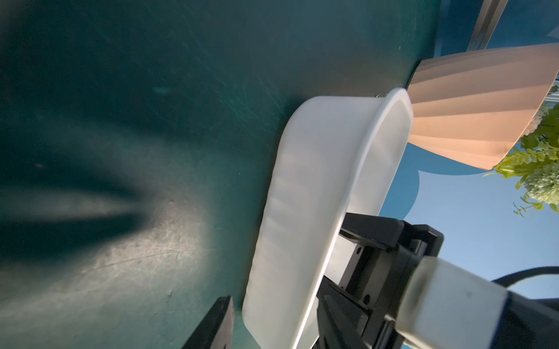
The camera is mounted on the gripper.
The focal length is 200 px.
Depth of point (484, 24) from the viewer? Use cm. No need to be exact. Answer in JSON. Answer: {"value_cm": 32}
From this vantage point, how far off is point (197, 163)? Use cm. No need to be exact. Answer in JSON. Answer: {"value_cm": 10}
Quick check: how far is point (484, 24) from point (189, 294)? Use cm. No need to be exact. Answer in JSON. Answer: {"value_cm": 54}
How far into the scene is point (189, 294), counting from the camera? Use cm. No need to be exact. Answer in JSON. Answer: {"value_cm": 13}
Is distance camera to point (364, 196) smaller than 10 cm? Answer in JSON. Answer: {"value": false}
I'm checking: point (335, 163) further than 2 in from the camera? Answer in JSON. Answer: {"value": true}
